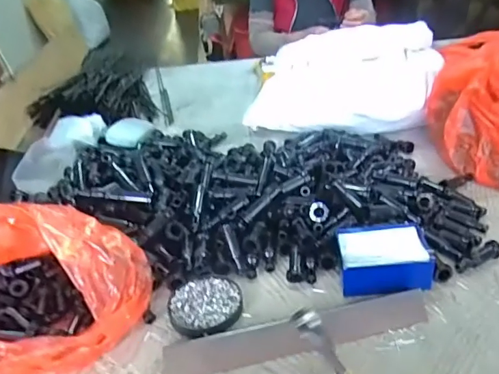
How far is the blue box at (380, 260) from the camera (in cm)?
56.6
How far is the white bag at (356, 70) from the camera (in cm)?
89.3
